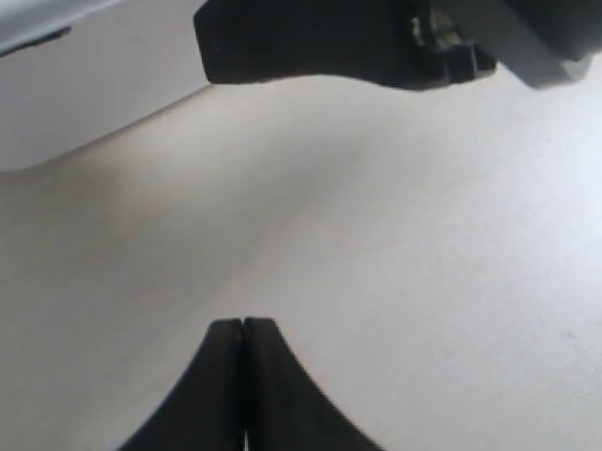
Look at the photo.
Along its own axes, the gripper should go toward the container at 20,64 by 52 mm to the left and 58 mm up.
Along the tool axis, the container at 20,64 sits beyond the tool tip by 33 mm.
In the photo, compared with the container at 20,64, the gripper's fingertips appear lower.
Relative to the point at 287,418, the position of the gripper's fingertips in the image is higher.
